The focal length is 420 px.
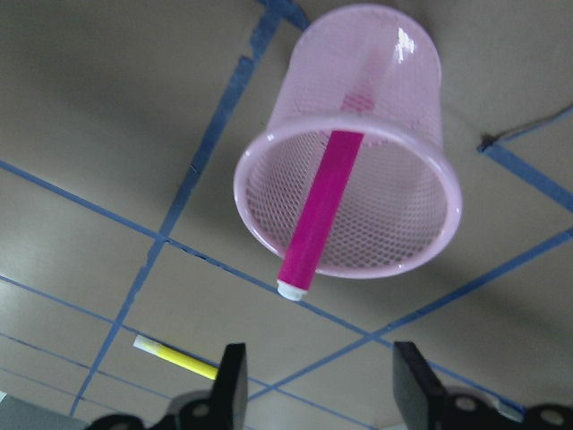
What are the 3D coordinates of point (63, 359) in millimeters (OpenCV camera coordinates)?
(-393, 252, 723)

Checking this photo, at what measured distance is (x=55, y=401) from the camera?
3.220 ft

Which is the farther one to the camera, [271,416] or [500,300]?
[271,416]

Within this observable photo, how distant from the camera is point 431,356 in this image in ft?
1.468

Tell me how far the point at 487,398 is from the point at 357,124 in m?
0.485

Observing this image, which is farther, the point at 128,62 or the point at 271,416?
the point at 271,416

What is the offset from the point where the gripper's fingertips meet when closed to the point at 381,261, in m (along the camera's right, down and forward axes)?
(0.032, -0.036, 0.034)

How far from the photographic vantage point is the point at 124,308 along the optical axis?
0.516 meters

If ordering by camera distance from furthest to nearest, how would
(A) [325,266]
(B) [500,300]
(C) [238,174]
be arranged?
(B) [500,300] > (A) [325,266] > (C) [238,174]

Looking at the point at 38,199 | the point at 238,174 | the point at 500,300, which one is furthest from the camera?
the point at 38,199

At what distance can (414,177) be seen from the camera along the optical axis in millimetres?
207

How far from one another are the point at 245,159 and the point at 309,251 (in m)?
0.049

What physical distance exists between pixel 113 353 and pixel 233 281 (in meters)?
0.350

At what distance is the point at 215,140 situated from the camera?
284mm

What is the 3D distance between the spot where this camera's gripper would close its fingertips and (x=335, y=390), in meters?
0.456

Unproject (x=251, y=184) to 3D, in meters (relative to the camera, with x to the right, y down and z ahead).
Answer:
(-0.016, -0.013, 0.176)

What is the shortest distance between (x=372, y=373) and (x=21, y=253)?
0.431 m

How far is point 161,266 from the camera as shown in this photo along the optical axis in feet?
1.385

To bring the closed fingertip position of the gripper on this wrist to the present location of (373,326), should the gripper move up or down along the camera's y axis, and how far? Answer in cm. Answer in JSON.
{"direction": "down", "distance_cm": 5.6}

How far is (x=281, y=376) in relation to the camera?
1.891ft

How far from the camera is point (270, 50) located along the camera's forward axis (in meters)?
0.229

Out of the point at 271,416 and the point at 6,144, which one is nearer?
the point at 6,144

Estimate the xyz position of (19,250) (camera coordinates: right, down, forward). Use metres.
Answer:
(-0.298, 0.039, 0.459)

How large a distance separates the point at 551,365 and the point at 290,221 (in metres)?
0.364

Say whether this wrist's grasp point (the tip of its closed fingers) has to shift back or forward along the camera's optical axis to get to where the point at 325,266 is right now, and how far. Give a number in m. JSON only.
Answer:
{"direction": "forward", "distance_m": 0.041}

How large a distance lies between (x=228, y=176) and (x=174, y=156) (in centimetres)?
4.2

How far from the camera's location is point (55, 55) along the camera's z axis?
25.8cm
